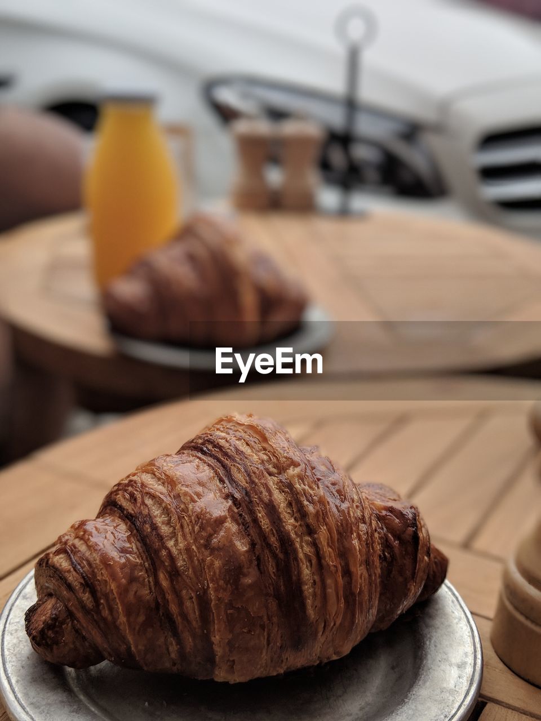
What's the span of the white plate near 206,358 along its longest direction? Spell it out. Six inches
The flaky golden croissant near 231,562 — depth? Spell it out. Twenty-two inches
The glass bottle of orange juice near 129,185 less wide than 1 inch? No
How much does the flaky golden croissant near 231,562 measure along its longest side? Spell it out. Seven inches
